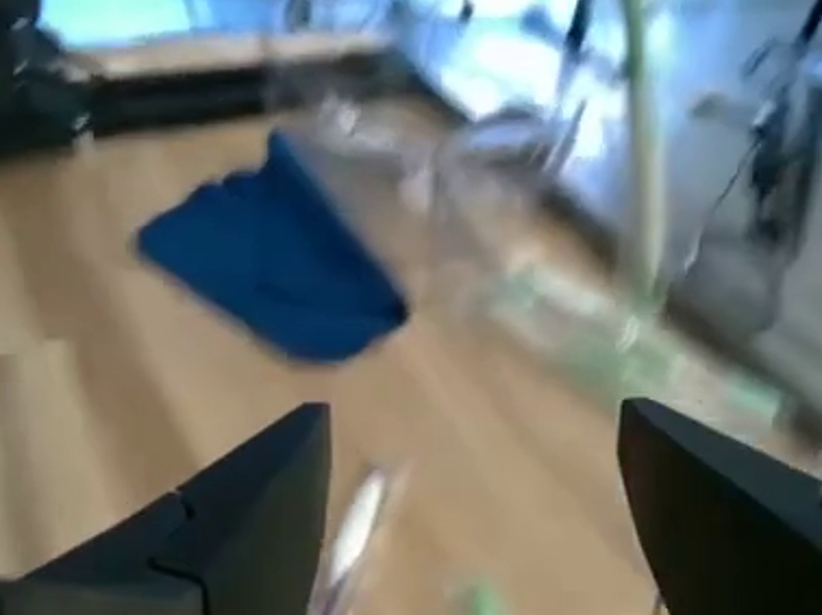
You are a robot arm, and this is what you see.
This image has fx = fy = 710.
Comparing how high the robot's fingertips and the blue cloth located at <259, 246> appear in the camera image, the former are lower.
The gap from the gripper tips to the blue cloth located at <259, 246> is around 15.6 inches.
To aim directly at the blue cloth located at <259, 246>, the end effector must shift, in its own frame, down.
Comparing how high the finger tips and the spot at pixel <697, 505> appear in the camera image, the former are higher.
